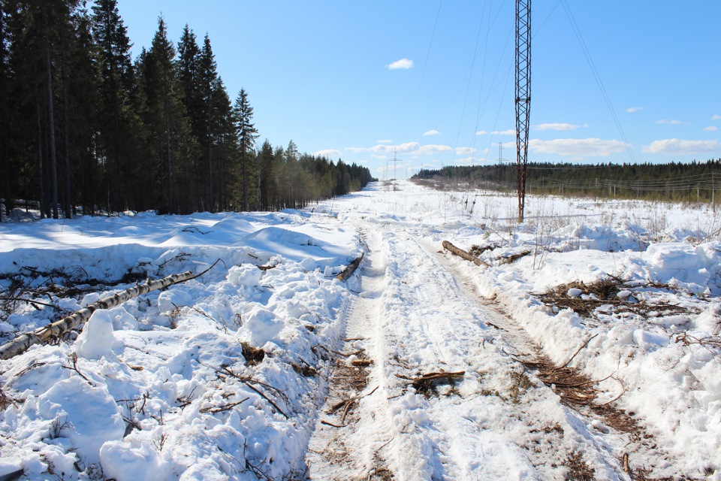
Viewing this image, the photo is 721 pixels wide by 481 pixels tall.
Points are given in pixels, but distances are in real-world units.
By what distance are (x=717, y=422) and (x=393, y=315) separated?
4.25 m

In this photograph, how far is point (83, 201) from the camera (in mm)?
24969

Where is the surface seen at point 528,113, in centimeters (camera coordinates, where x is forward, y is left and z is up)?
(1825, -861, 653)

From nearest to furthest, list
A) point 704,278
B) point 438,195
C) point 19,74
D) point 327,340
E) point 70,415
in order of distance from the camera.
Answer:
point 70,415 → point 327,340 → point 704,278 → point 19,74 → point 438,195

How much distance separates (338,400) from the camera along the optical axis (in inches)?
169

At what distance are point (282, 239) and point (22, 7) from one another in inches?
782

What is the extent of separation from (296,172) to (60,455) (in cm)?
6162

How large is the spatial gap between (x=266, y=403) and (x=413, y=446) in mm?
1558

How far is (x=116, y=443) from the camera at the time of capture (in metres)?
2.45

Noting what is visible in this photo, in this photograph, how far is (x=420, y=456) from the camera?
3131 millimetres

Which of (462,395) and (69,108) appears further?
(69,108)

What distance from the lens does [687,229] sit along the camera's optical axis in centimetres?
1258

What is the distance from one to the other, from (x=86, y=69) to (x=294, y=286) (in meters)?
25.4

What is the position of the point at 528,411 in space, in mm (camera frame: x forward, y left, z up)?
(3742, -1765, -1796)

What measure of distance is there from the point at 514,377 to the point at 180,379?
12.5ft

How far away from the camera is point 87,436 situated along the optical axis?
2.52 metres

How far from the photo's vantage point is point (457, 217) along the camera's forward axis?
78.5 feet

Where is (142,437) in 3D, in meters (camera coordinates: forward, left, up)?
(2.72, 1.67, -1.51)

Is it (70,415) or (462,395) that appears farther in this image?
(462,395)

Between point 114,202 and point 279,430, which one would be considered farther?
point 114,202

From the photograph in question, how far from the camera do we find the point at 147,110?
28.5 meters

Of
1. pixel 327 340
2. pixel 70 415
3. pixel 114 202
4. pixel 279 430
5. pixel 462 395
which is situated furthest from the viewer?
pixel 114 202

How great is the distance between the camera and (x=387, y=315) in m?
6.61
